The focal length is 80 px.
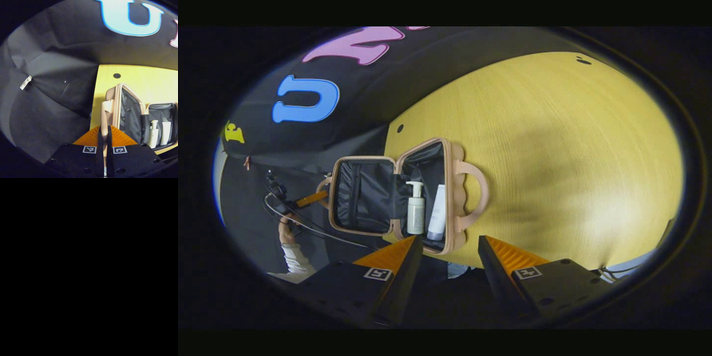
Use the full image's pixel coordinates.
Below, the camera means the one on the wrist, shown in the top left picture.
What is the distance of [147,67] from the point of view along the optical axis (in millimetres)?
428

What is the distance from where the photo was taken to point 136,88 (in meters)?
0.370

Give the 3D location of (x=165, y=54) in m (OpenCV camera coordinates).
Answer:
(0.458, -0.259, 0.273)

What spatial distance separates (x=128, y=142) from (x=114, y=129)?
1.67 inches

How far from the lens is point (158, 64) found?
0.368 metres

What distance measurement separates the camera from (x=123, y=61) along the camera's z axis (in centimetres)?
45.2

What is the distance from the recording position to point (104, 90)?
0.405m

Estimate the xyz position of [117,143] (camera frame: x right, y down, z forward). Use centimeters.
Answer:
(3.0, 7.5, 7.0)

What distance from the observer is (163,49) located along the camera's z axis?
9.75 inches

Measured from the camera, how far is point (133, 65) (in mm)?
463

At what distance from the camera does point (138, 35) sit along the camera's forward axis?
242mm

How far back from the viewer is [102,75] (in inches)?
18.59

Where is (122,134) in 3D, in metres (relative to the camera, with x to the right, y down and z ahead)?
(0.045, 0.077, 0.091)
